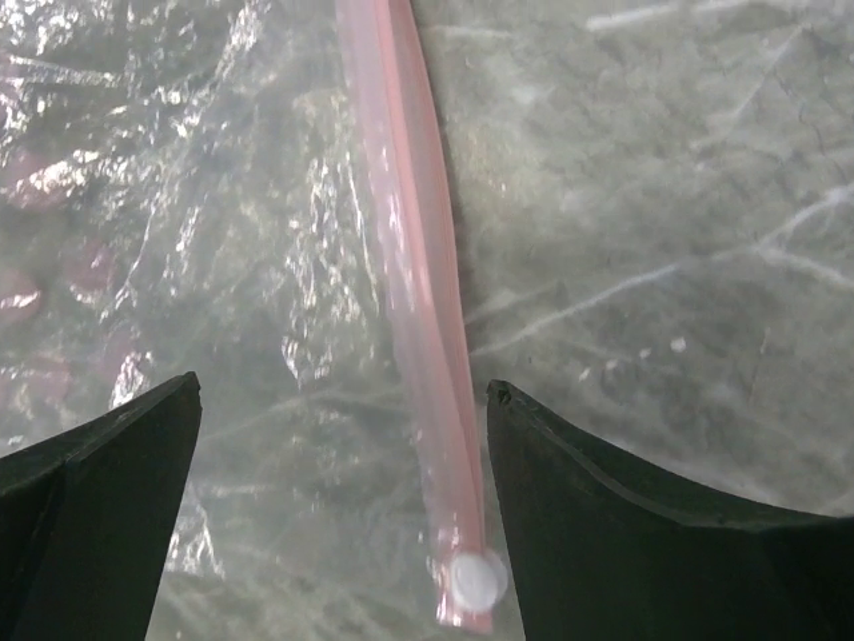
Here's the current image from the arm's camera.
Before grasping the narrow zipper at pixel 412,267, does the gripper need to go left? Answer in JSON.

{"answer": false}

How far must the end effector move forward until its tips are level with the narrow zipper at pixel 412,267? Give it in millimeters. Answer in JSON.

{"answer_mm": 61}

